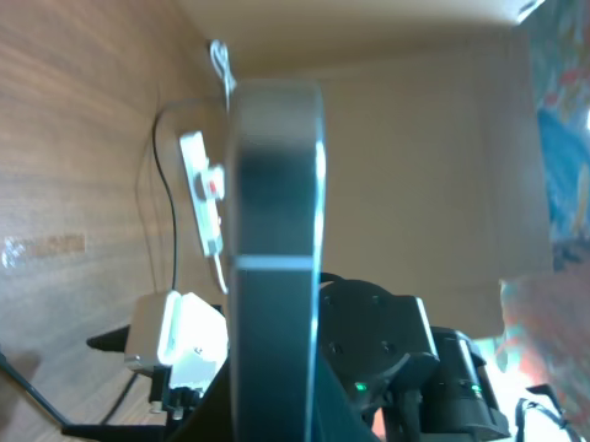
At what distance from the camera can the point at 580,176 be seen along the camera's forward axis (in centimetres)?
235.6

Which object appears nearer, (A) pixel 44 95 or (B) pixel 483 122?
(A) pixel 44 95

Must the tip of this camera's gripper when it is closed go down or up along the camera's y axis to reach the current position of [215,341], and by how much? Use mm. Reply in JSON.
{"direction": "down", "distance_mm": 39}

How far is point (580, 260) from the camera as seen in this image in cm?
238.4

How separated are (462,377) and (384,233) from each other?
81.3cm

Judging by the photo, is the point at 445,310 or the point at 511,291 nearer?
the point at 445,310

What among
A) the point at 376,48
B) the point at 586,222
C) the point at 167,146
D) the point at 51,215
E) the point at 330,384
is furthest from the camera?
the point at 586,222

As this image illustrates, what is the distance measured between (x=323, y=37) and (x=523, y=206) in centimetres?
66.8

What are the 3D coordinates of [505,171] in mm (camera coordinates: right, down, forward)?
(547, -130, 1048)

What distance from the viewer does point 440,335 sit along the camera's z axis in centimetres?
28.0

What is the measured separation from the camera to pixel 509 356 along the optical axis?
2.439m

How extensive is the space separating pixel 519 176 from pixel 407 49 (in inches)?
17.18

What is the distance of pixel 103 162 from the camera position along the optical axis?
389 mm

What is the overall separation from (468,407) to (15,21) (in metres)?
0.415

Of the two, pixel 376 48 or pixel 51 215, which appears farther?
pixel 376 48

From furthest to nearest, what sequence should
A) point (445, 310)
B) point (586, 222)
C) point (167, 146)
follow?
point (586, 222), point (445, 310), point (167, 146)

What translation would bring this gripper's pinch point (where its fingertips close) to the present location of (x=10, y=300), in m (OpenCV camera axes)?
(-0.183, 0.018, 0.159)

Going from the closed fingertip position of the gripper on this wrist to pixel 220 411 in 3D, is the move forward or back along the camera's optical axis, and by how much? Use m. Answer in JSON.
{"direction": "back", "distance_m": 0.034}

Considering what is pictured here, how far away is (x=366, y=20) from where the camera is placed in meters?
0.856

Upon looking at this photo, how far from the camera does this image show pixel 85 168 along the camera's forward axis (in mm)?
356

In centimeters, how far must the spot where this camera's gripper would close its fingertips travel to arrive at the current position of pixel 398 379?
16.4

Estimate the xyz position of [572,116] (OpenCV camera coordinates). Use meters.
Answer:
(1.602, -0.609, 2.337)

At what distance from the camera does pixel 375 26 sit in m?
0.890

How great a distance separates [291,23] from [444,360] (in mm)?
756

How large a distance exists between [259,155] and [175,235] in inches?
20.71

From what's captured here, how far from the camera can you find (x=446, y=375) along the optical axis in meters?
0.262

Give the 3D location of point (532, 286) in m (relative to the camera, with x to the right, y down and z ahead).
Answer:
(1.424, 0.393, 2.416)
